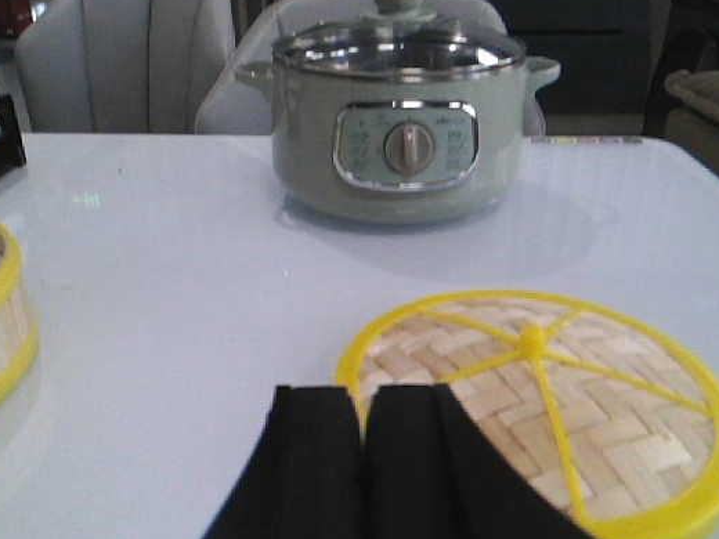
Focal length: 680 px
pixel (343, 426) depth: 10 cm
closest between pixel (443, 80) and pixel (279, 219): pixel (443, 80)
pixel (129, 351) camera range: 45 cm
